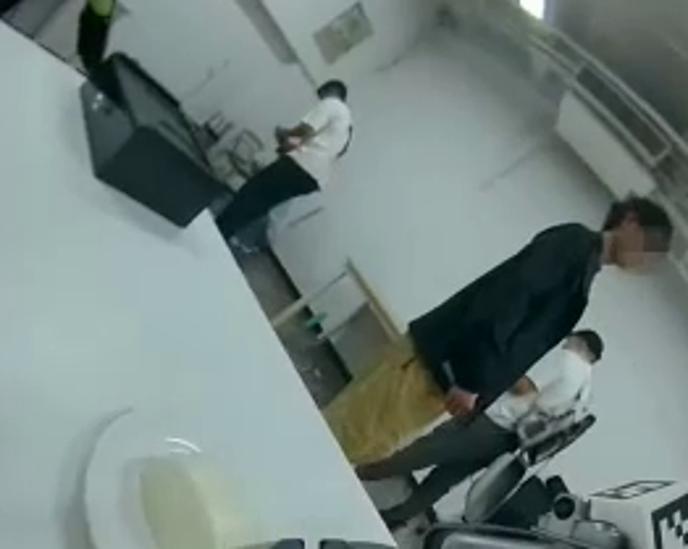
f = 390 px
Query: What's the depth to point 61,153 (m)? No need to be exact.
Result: roughly 0.3 m
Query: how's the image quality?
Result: Soft and blurry, low detail, tilted
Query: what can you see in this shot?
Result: A plate with something pale on it, a dark bin or box, three people, a chair, and a box with a black and white marker pattern.
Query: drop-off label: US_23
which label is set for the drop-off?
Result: US_23
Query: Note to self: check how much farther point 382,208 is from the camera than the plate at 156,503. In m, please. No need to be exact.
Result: roughly 3.5 m
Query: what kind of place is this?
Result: An indoor room with white walls and a large white tabletop in the foreground.
